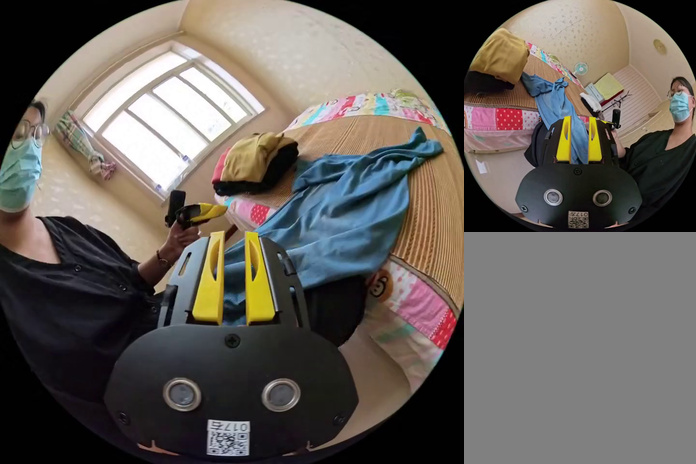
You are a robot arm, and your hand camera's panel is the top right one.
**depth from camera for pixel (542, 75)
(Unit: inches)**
17 inches from the camera.

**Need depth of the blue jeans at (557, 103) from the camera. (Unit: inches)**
15 inches.

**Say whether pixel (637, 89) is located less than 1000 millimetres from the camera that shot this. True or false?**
false

